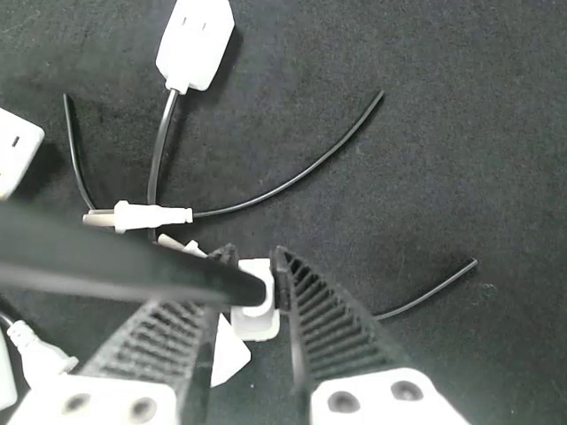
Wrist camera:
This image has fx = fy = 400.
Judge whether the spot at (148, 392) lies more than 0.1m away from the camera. No.
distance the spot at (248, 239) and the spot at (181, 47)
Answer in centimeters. Around 11.0cm.
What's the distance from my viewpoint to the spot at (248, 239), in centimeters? Around 21.5cm.
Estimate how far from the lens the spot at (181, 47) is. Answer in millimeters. Around 218mm.
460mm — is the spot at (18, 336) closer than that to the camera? Yes.
